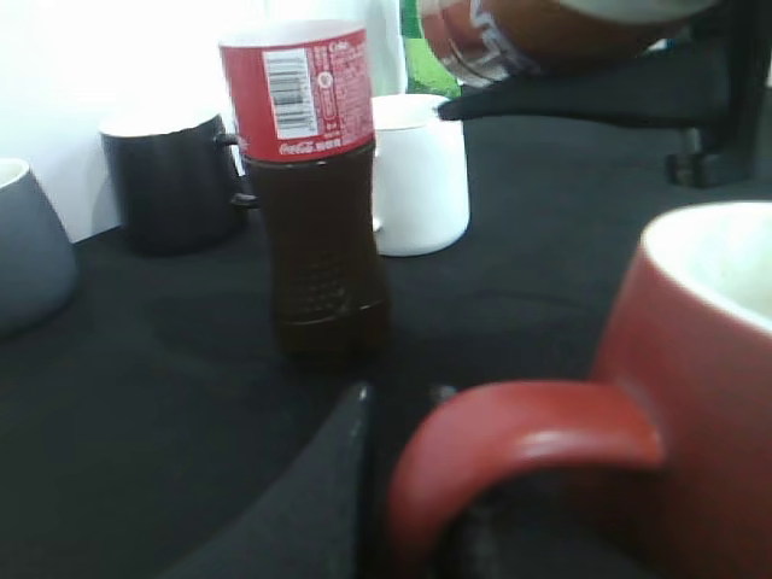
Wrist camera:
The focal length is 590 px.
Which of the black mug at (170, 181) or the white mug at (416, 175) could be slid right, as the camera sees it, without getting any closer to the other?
the white mug
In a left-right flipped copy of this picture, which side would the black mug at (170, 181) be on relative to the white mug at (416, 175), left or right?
right
